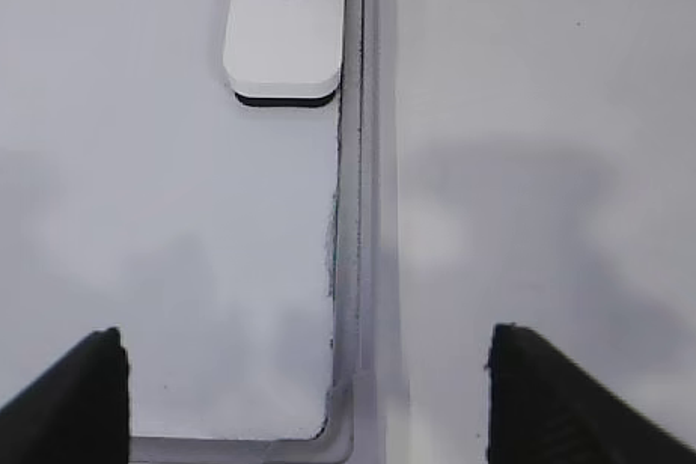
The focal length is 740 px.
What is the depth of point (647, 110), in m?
0.394
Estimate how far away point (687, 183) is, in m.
0.368
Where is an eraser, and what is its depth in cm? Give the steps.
Position in the image: (286, 14)
Opposite edges: (228, 6), (344, 10)
Span in the image = sqrt((344 - 228)^2 + (10 - 6)^2) = 116 px
Physical span ≈ 6.5 cm
Distance from the camera = focal length * physical span / span in the image = 740 * 6.5 / 116 = 41.5 cm
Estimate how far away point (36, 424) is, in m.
0.088
